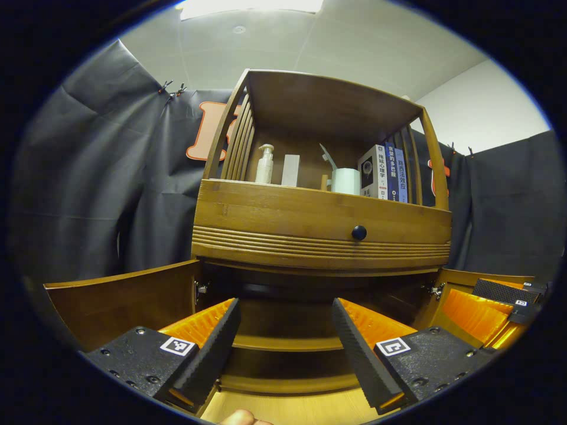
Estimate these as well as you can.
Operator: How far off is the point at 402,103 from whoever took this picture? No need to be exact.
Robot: That's 15 in.
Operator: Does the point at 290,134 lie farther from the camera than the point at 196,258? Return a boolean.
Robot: True
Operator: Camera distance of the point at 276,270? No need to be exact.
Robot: The camera is 11 in from the point at 276,270.
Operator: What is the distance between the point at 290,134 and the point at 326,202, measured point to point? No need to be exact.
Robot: Approximately 19 in.
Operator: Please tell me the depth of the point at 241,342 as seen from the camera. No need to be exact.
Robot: Around 12 in.
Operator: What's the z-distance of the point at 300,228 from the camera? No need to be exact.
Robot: Around 11 in.
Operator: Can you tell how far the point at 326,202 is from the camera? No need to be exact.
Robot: Estimated at 11 in.
